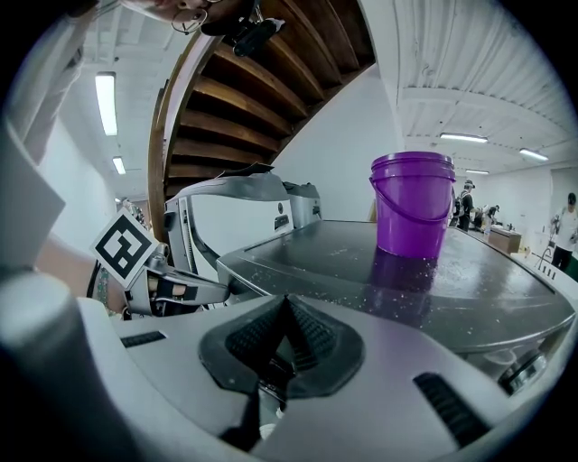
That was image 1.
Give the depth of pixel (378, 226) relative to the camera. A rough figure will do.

10 in.

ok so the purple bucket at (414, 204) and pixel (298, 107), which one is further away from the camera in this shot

Pixel (298, 107).

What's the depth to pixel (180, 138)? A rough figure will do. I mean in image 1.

34 in.

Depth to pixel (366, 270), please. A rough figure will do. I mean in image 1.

7 in.

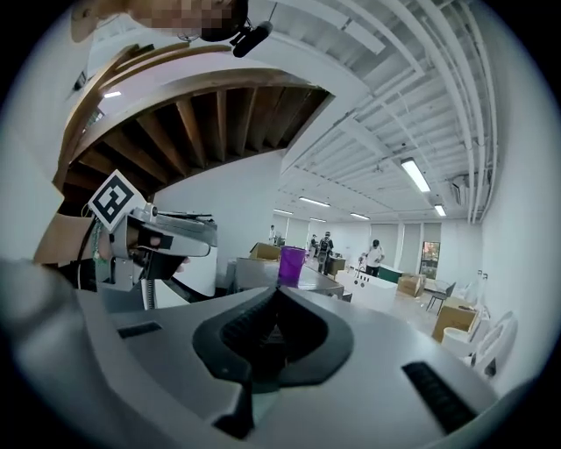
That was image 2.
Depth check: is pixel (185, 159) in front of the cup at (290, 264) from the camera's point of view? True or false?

False.

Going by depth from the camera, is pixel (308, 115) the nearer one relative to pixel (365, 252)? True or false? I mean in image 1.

False.

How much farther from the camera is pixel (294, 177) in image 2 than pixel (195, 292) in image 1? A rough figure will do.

126 in.

